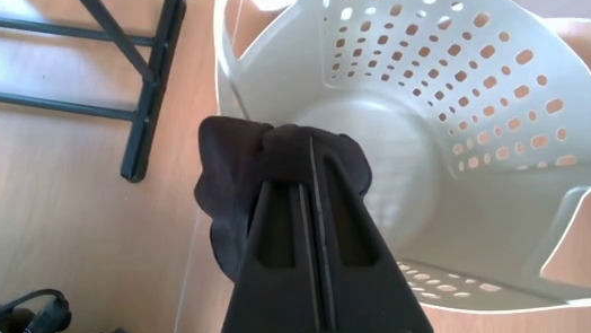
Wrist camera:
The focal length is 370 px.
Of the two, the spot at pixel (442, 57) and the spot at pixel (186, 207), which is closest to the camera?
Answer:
the spot at pixel (442, 57)
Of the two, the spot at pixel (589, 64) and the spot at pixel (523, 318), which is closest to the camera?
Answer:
the spot at pixel (523, 318)
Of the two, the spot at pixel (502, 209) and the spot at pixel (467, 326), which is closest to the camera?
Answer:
the spot at pixel (502, 209)
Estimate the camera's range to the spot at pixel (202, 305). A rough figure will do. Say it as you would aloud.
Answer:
six hundred sixty millimetres
